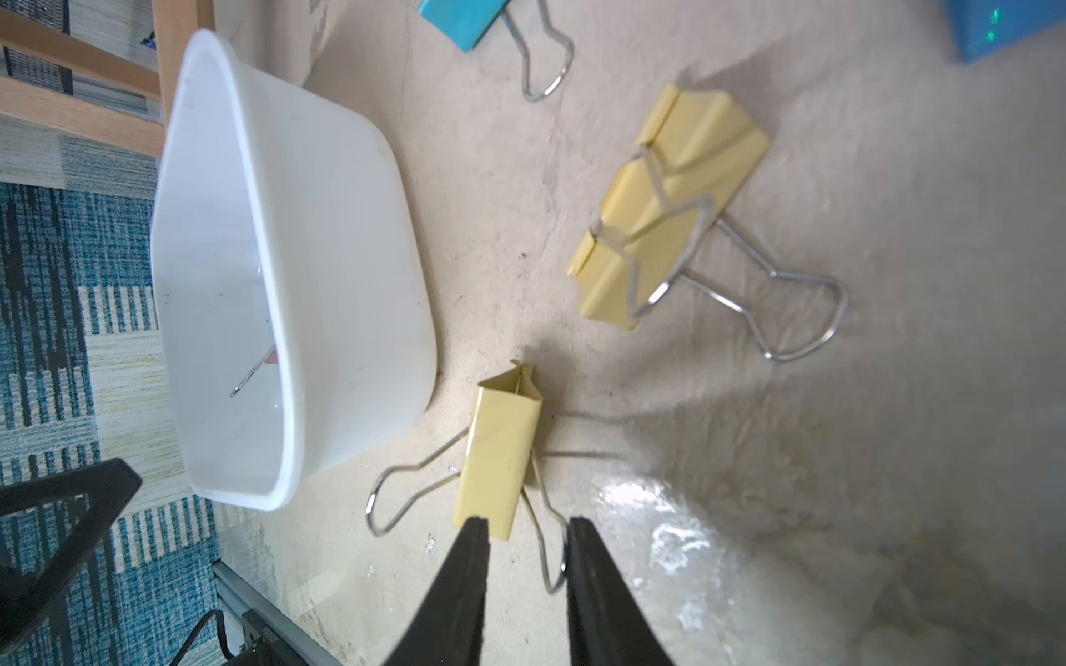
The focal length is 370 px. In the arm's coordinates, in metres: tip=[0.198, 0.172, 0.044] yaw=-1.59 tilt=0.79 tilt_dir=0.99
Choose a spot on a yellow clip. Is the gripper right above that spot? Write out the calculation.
Yellow clip: at (500, 454)
Going straight down, the gripper lands at: (599, 489)
Offset right in the image ~ -0.020 m
Offset up in the image ~ 0.014 m
Image right, in the arm's axes = (cos(yaw), sin(yaw)) = (cos(-1.59), sin(-1.59)) = (-0.019, -1.000)
Image up, in the arm's axes = (-sin(yaw), cos(yaw)) = (1.000, -0.019)
Move = offset right * image right + offset up * image up = -0.020 * (-0.019, -1.000) + 0.014 * (1.000, -0.019) = (0.014, 0.020) m
Goal = tip + move = (0.198, 0.172) + (0.014, 0.020) = (0.212, 0.192) m
Length of the move = sqrt(0.014**2 + 0.020**2) = 0.024 m
Lined up (within 0.02 m)? 0.024 >= 0.02, so no
